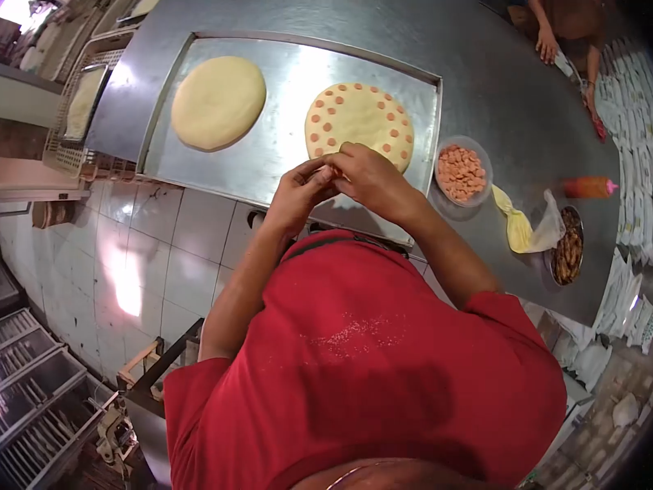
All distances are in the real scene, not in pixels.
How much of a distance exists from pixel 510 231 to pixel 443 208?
0.761 ft

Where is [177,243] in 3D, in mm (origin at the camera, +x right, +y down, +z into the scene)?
(-938, -7, 1393)

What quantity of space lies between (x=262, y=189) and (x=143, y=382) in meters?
1.008

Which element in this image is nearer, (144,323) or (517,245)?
(517,245)

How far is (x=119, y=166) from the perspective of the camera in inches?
28.20

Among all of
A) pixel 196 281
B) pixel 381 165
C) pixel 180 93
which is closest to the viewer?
pixel 381 165

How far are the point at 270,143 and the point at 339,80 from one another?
23.0 cm

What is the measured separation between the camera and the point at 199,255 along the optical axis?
1.409 meters

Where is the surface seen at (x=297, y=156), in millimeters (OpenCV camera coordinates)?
(-62, -196, 530)

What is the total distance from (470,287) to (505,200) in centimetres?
36.8

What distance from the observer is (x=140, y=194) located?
4.435 ft

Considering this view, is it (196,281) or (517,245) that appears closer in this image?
(517,245)

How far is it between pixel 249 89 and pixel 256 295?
17.35 inches

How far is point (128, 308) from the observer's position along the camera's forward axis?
1426mm

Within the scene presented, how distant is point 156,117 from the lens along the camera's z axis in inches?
19.09

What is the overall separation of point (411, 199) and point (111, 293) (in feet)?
6.988

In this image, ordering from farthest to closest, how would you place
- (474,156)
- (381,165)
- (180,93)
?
(474,156)
(180,93)
(381,165)

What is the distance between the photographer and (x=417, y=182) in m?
0.541

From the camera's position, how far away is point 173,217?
4.480ft

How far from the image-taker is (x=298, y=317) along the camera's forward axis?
0.267m

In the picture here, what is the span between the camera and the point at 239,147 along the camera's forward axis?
1.706 feet

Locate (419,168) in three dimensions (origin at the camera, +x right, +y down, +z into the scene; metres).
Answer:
(0.219, -0.175, 0.540)

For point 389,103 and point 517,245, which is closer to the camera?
point 389,103
